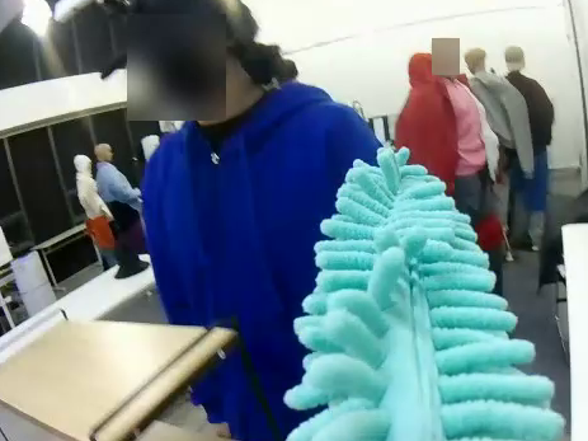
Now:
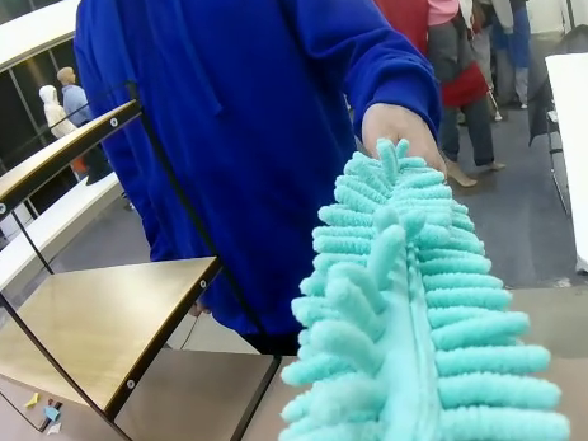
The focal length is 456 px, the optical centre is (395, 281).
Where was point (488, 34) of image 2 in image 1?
[508, 177]
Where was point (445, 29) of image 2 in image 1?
[470, 180]
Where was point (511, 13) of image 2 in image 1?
[532, 159]
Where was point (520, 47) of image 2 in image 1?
[537, 193]
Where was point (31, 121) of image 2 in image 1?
[61, 184]
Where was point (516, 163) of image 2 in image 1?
[524, 309]
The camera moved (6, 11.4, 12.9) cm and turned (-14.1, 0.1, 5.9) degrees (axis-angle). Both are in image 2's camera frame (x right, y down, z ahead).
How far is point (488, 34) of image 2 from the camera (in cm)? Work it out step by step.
Match in image 1: (508, 177)
Lens distortion: too large to triangulate
Depth by eye ~ 280.5 cm
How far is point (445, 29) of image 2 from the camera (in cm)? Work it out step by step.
Match in image 1: (470, 180)
Lens distortion: too large to triangulate
Depth by eye ~ 196.4 cm
